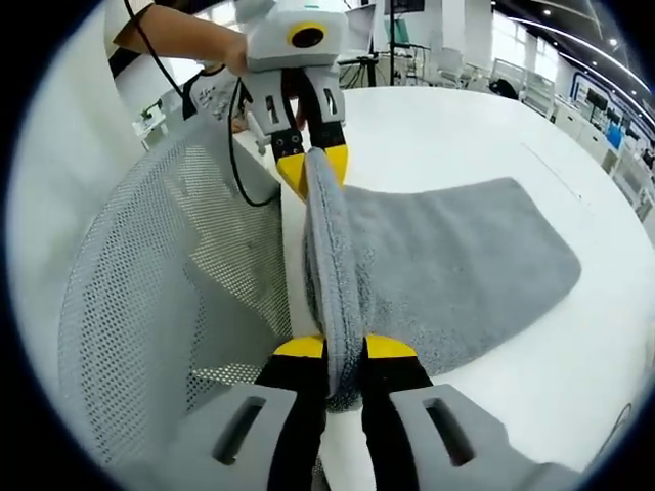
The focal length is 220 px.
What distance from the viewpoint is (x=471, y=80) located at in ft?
6.933

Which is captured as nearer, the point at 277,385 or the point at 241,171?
the point at 277,385

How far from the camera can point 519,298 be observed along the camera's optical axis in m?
0.134

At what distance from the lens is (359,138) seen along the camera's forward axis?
1.245ft

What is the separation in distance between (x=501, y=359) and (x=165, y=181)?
0.363 metres

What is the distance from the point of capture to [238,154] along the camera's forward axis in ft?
0.855

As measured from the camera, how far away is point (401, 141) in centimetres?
35.9

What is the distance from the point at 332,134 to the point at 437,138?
310mm

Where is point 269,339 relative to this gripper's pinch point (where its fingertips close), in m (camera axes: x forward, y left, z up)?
(0.058, 0.077, -0.040)

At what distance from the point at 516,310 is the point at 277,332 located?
221 millimetres

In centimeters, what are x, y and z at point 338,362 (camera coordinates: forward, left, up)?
(8.4, 0.0, -5.4)

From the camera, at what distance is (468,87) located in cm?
226.2

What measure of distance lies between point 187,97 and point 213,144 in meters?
1.114

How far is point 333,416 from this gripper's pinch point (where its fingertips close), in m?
0.092

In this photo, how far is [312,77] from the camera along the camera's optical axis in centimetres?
13.6

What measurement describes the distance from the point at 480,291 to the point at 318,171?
15.6 cm

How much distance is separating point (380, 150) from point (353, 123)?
143 millimetres

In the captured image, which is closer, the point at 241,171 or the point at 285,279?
the point at 285,279

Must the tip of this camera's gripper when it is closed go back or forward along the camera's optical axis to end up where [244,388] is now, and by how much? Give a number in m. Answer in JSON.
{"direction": "back", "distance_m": 0.074}

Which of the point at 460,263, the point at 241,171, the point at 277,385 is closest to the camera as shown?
the point at 277,385

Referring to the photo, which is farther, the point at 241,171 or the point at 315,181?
the point at 241,171

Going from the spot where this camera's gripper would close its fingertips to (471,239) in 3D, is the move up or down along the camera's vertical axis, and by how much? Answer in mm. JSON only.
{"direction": "up", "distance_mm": 56}

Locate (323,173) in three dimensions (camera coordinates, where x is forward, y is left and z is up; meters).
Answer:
(0.140, 0.009, 0.045)

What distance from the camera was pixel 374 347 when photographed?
8.4 centimetres

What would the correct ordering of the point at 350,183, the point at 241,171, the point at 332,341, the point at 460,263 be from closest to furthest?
the point at 332,341, the point at 460,263, the point at 241,171, the point at 350,183

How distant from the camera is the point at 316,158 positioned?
0.144 m

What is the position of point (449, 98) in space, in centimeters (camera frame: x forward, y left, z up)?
(55.0, -38.6, 48.7)
